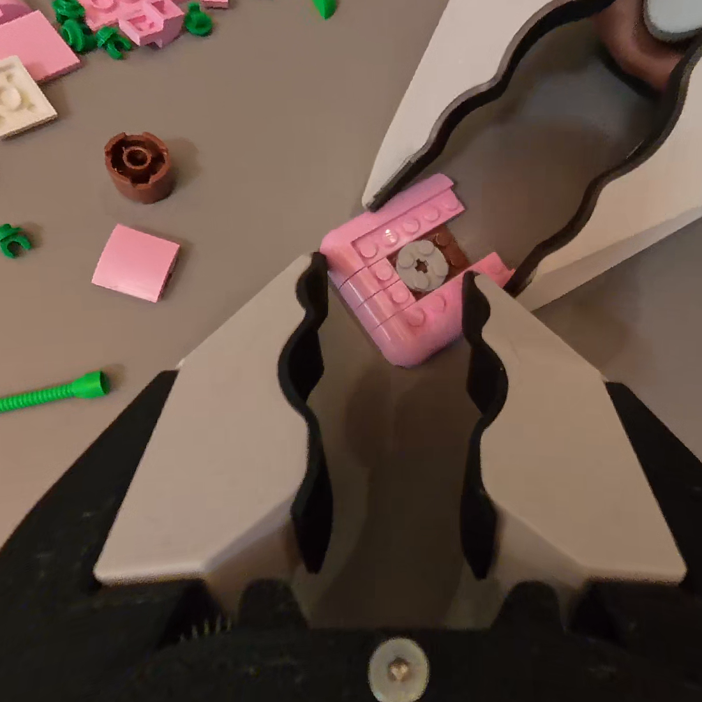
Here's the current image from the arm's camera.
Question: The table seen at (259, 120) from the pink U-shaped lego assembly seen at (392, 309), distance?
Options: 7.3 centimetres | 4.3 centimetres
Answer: 7.3 centimetres

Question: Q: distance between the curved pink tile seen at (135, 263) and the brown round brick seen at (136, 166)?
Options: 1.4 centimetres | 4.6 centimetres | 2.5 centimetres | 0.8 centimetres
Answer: 2.5 centimetres

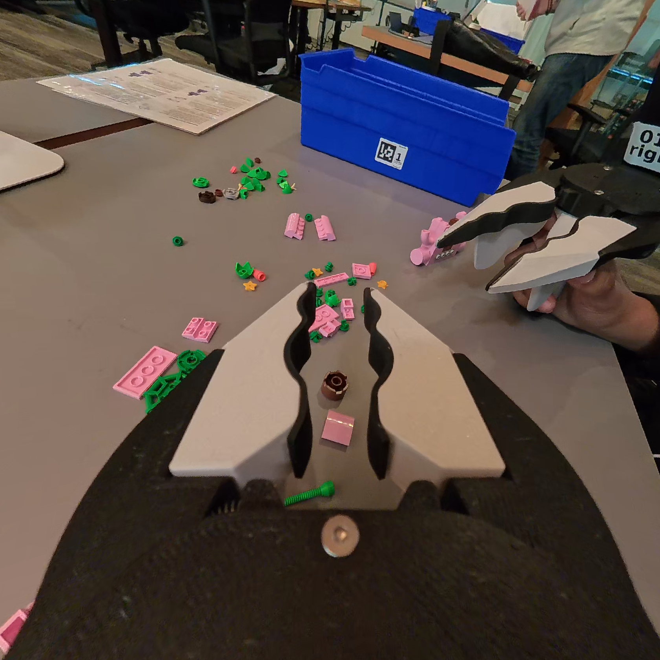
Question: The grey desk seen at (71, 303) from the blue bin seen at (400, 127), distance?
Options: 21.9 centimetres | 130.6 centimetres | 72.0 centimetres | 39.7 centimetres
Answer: 39.7 centimetres

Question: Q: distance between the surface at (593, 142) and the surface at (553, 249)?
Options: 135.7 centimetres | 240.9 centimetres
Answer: 240.9 centimetres

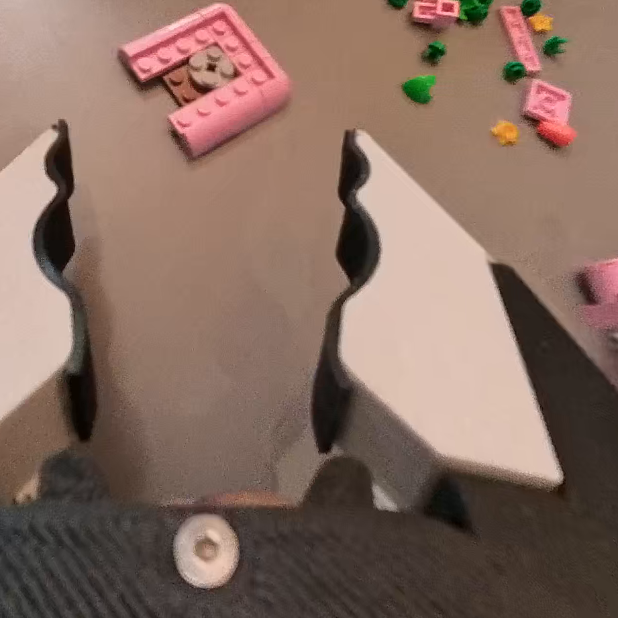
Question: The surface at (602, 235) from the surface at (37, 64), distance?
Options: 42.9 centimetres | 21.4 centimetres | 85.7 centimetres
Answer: 21.4 centimetres

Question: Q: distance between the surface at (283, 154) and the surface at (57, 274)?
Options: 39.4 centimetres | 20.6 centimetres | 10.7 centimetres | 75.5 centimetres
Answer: 10.7 centimetres

